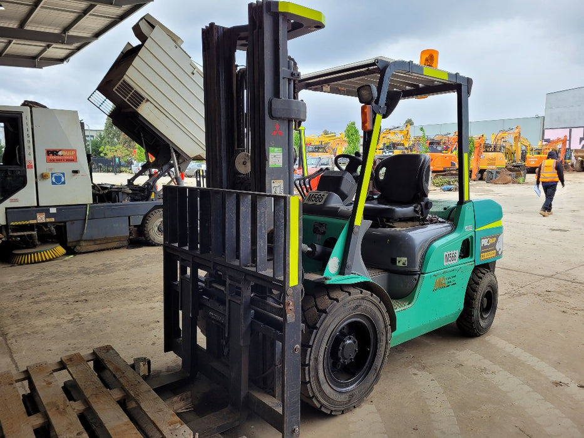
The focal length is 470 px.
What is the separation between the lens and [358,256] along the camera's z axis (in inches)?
127

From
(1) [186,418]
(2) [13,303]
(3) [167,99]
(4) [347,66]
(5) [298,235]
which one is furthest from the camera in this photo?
(3) [167,99]

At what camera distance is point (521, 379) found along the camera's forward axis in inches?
145

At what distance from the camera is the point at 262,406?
9.10ft

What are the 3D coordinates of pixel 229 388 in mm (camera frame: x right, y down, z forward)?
(-398, 1078, 2977)

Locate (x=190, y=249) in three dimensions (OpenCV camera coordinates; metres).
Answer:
(-0.71, 0.22, 3.28)

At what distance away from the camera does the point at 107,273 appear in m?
6.98

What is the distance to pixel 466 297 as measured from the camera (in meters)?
4.37

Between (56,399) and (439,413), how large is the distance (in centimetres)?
243

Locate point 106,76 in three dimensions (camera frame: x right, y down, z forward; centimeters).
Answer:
(-344, -264, 866)

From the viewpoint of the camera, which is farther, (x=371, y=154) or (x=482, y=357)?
(x=482, y=357)

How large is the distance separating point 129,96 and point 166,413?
693cm

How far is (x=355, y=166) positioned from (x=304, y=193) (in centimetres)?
120

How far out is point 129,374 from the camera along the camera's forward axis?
3.03 m

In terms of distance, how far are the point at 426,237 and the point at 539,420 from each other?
149 cm

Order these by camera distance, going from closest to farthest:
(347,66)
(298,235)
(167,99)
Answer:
(298,235) → (347,66) → (167,99)

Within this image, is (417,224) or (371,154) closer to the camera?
(371,154)

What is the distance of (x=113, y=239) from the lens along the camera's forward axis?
8.64 meters

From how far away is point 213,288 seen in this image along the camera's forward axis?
10.9 ft

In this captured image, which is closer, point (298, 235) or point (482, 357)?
point (298, 235)

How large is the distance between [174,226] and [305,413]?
163cm

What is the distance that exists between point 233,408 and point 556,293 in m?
4.79

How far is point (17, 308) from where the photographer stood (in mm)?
5359
